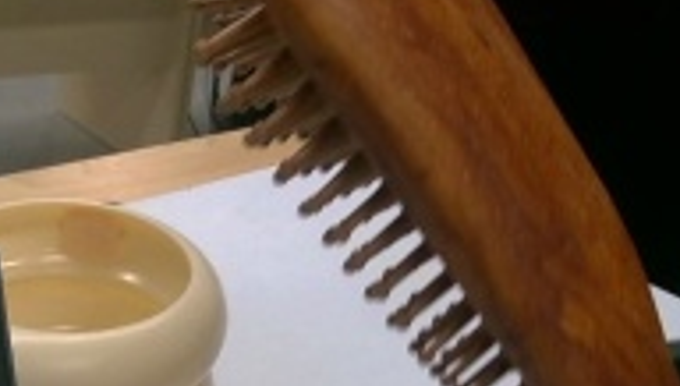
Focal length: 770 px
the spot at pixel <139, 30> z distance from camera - 1.811 meters
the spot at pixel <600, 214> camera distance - 0.159 meters
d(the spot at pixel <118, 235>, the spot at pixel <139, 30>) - 1.635 meters
